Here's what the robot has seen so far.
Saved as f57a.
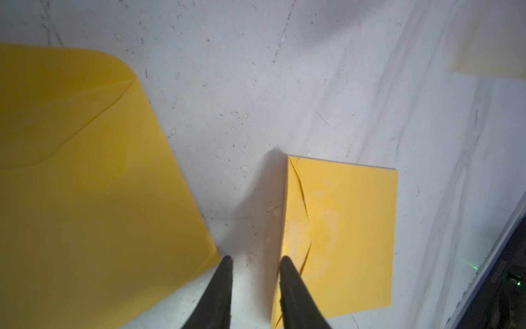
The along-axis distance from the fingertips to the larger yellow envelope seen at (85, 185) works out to 1.6 cm.
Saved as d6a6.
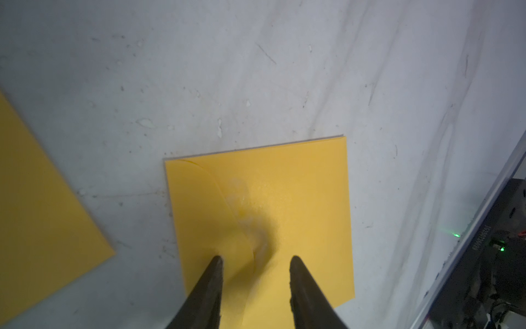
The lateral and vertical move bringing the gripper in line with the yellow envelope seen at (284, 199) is 1.5 cm right and 1.9 cm up.
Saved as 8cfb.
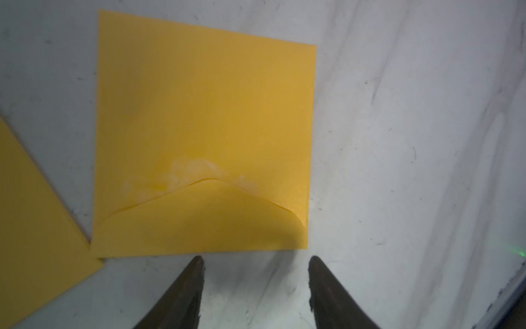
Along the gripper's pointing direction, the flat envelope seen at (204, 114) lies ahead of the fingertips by 3.5 cm.
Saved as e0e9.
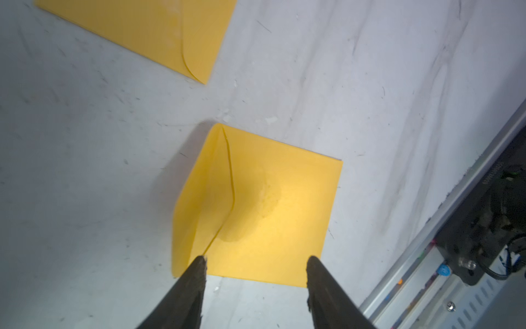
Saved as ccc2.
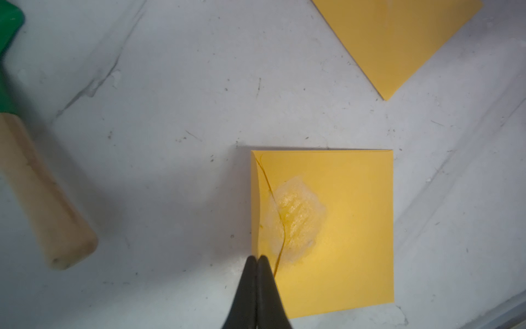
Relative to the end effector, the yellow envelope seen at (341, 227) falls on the right.
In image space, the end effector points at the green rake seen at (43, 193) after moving up.
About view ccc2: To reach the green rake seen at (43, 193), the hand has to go left.
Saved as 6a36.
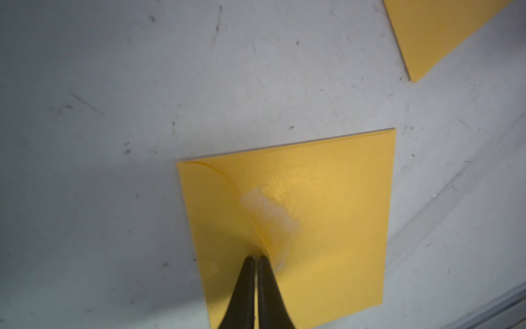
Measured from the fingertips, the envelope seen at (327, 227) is 4.0 cm away.
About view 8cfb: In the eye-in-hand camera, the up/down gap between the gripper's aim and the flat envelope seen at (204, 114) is 6.5 cm up.
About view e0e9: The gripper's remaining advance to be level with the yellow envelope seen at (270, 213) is 5.8 cm.
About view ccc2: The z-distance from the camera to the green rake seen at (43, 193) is 10.2 cm.
